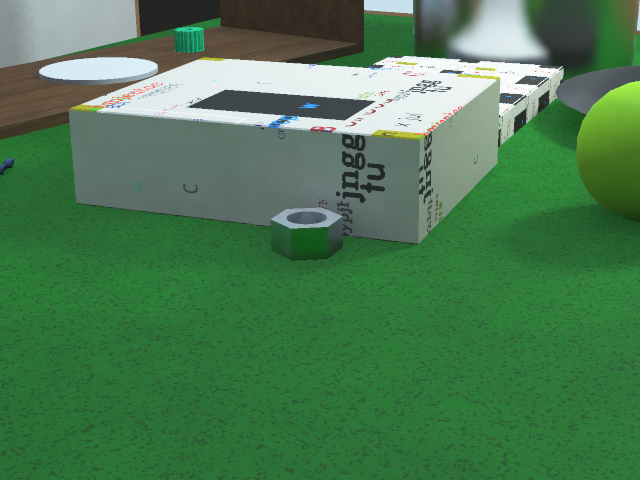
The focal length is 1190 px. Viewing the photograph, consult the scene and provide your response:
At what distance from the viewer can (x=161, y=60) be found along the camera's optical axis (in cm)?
106.4

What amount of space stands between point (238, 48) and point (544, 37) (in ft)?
0.979

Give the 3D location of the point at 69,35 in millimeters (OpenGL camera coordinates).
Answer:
(-306, 249, -1457)

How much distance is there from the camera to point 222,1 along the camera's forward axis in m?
1.229

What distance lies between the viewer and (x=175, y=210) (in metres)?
0.668

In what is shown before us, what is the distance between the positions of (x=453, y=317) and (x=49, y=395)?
17.8cm

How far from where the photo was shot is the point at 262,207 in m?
0.647

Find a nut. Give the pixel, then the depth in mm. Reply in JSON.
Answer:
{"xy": [306, 233], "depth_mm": 595}

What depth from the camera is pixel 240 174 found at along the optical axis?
25.41 inches

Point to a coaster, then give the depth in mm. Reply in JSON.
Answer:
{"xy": [98, 71], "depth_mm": 1000}

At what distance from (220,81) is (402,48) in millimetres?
447

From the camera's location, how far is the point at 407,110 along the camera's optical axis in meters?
0.659

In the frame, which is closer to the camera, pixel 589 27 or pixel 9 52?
pixel 589 27

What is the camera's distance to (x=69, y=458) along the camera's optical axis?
41.5cm

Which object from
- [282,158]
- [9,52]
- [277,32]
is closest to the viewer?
[282,158]

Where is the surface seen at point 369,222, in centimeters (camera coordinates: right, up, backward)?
(2.6, 0.9, -62.5)

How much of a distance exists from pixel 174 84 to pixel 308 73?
0.087 meters

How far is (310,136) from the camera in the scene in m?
0.622

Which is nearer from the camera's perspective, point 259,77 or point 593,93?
point 259,77
